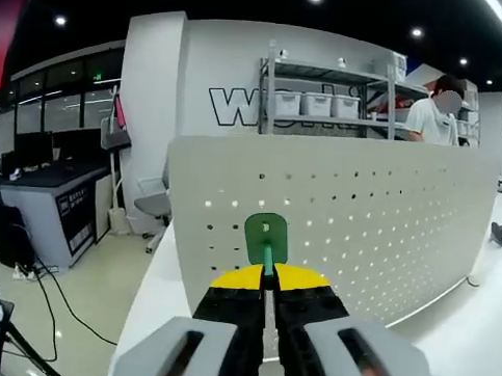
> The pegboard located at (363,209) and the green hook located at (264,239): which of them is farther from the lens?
the pegboard
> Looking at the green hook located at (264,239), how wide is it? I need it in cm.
about 2.4 cm
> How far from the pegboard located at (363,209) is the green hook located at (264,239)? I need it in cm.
about 16.1 cm
